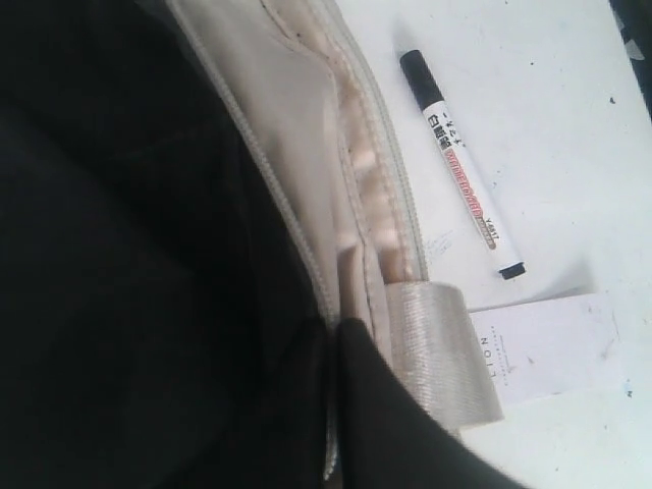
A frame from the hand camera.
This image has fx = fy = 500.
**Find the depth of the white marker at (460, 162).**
26.7 cm

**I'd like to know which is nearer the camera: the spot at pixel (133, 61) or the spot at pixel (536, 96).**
The spot at pixel (133, 61)

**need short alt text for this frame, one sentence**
A whiteboard marker and a printed white card lie beside an open fabric bag with a dark interior.

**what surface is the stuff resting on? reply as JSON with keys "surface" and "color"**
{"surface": "flat tabletop-like surface", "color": "white"}

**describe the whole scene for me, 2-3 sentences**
An open pale pink fabric bag or pouch with a dark interior and light trim fills much of the left and center of the view. To its right, a black-capped marker with red and black print lies on a white surface with a few dark specks. Below the marker is a white card with small dark lettering, partly covered by a fabric tab.

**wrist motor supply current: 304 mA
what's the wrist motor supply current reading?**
The wrist motor supply current reads 304 mA.

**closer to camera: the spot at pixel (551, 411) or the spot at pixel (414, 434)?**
The spot at pixel (414, 434)

